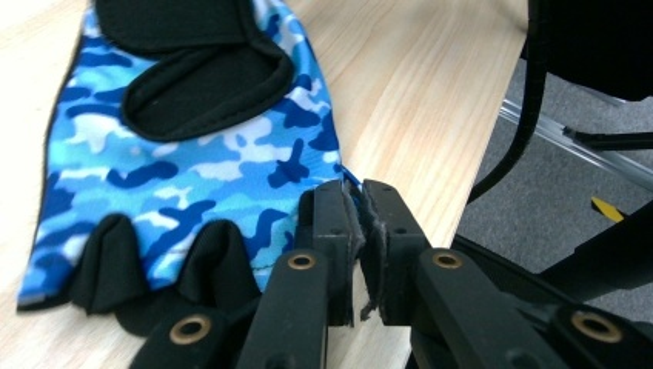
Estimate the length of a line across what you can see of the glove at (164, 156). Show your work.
Actual span ≈ 8.1 cm
Edges: (46, 156), (339, 156)
Span in pixels = 339 − 46 = 293 px
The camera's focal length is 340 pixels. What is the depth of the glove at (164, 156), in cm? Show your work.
Distance from the camera = focal length × actual span / span in pixels = 340 × 8.1 / 293 = 9.4 cm
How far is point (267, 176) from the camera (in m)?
0.095
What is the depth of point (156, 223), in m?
0.089
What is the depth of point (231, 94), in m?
0.113
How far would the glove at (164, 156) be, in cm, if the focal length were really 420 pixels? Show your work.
Distance from the camera = focal length × actual span / span in pixels = 420 × 8.1 / 293 = 11.6 cm
